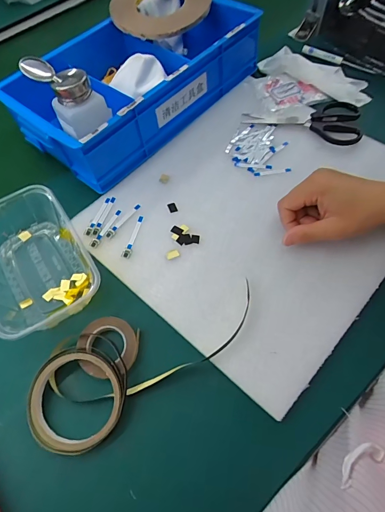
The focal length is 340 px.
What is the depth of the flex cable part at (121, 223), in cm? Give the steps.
Edges: (138, 204), (106, 237)
Real span across the line of sight ≈ 5.8 cm
Apparent span = √((138 − 106)² + (237 − 204)²) = 46 px
Depth = focal length × real span ÷ apparent span = 340 × 5.8 ÷ 46 = 42.9 cm
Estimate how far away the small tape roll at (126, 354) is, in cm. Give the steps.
Edges: (76, 345), (139, 345)
Real span across the line of sight ≈ 6.6 cm
Apparent span = 139 − 76 = 63 px
Depth = focal length × real span ÷ apparent span = 340 × 6.6 ÷ 63 = 35.6 cm
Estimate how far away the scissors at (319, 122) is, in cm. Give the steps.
Edges: (243, 117), (360, 117)
Real span across the line of sight ≈ 16.5 cm
Apparent span = 360 − 243 = 117 px
Depth = focal length × real span ÷ apparent span = 340 × 16.5 ÷ 117 = 47.9 cm
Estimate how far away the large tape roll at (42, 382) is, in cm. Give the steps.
Edges: (76, 349), (76, 455)
Real span across the line of sight ≈ 10.4 cm
Apparent span = 455 − 349 = 106 px
Depth = focal length × real span ÷ apparent span = 340 × 10.4 ÷ 106 = 33.4 cm
